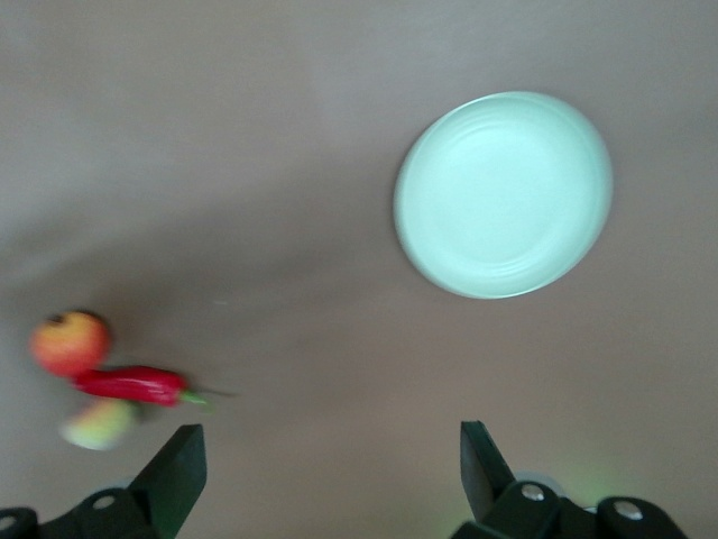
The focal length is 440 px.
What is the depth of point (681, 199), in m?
0.488
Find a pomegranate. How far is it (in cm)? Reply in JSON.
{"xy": [68, 344], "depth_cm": 52.3}
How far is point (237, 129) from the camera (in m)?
0.479
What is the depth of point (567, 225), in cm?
49.2
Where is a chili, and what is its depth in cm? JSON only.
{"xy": [136, 386], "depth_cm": 55.8}
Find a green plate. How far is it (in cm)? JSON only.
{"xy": [506, 192], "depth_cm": 48.8}
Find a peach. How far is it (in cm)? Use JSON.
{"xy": [100, 425], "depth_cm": 55.2}
